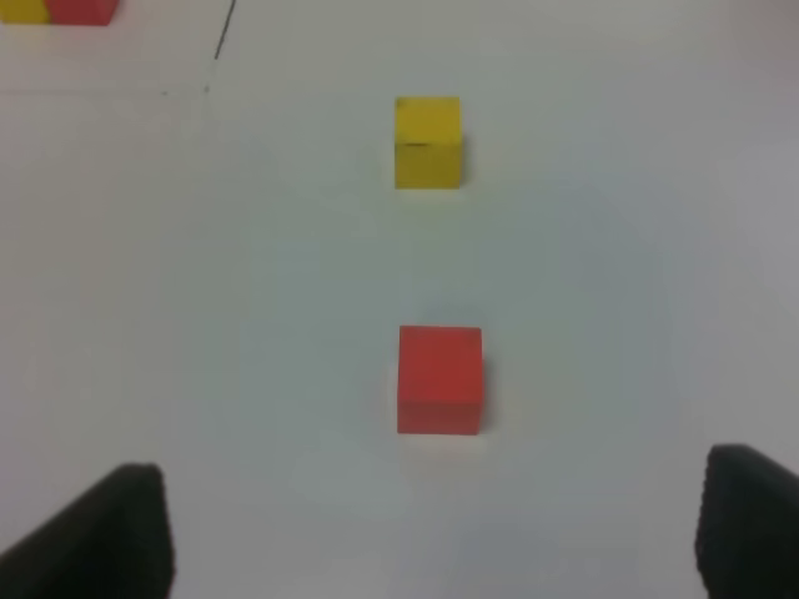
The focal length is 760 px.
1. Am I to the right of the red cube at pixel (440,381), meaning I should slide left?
no
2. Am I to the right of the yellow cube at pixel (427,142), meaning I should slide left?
no
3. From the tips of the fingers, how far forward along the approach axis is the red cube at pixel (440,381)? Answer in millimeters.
about 214 mm
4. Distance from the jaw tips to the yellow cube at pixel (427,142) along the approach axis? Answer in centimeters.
about 34.9 cm
